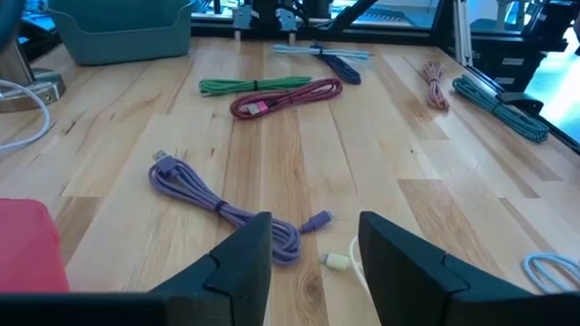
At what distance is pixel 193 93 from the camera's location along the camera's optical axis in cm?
45.3

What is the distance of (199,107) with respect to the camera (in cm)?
42.4

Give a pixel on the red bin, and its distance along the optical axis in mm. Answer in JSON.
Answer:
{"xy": [6, 244], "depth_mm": 157}

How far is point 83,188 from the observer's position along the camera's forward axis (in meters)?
0.291

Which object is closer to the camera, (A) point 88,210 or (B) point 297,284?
(B) point 297,284

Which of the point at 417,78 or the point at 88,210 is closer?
the point at 88,210

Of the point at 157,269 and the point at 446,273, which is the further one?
the point at 157,269

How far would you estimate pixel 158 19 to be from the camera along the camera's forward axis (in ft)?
2.029

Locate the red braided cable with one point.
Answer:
(284, 98)

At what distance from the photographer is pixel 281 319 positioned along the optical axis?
0.206 metres

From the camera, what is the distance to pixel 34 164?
0.313 metres

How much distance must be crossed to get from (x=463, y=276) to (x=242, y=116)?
0.358 m

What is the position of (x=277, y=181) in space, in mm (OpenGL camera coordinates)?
(-12, -18, -315)

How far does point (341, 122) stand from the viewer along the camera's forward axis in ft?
1.355

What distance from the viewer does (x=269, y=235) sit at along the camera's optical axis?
9.3 centimetres

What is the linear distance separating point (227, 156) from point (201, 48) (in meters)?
0.348

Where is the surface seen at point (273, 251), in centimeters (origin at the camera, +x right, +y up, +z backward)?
(-1.2, -6.5, -24.2)

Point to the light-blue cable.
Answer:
(570, 272)

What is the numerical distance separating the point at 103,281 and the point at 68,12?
527 millimetres

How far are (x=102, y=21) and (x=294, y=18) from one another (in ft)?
1.157
